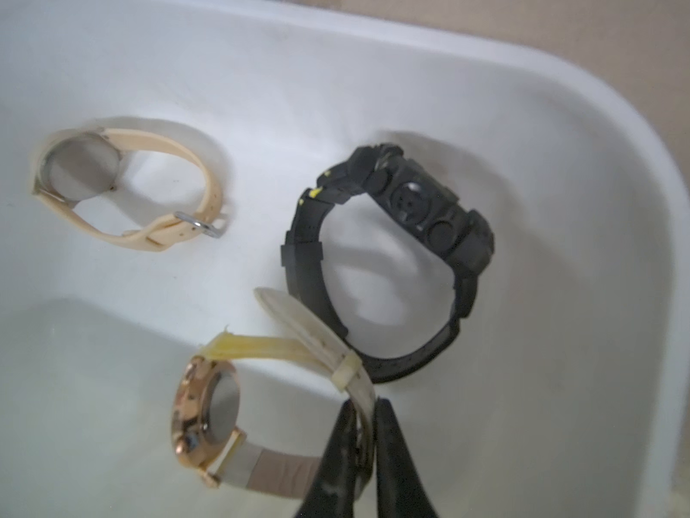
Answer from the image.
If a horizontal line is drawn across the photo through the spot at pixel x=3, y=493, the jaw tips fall above it.
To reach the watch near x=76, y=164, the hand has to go left.
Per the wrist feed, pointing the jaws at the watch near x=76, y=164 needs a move up.
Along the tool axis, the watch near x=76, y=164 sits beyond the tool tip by 8 centimeters.
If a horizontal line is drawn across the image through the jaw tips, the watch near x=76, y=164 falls above it.
